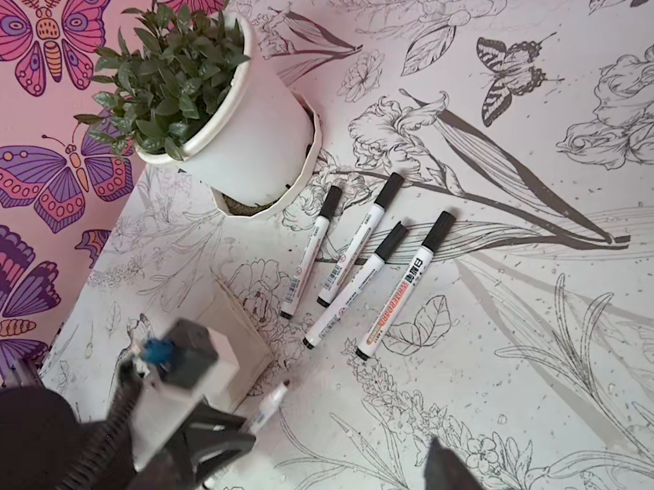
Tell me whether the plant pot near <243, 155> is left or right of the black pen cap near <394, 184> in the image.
left
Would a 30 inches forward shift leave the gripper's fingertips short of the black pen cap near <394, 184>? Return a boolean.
False
